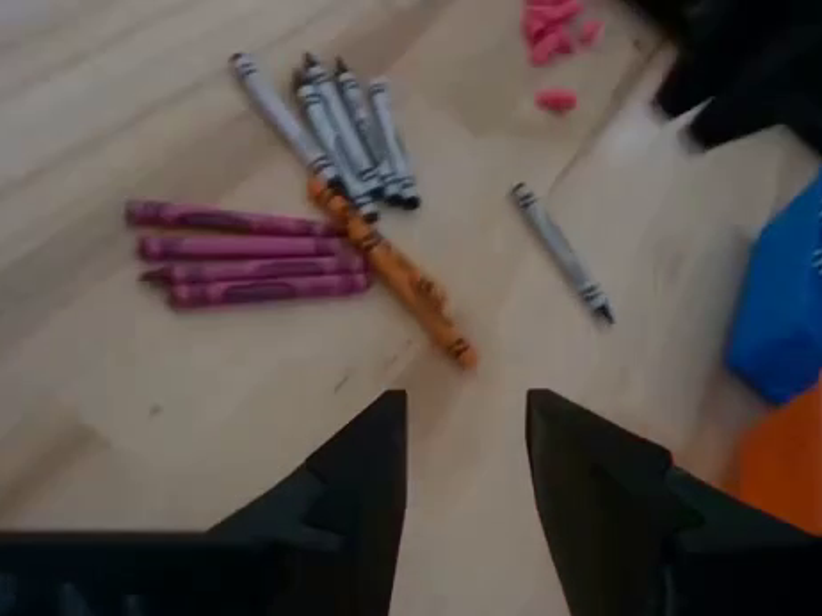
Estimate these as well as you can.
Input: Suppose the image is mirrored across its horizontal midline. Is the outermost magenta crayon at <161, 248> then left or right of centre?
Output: left
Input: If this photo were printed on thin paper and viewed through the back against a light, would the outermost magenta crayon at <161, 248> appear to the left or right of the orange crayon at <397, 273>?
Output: right
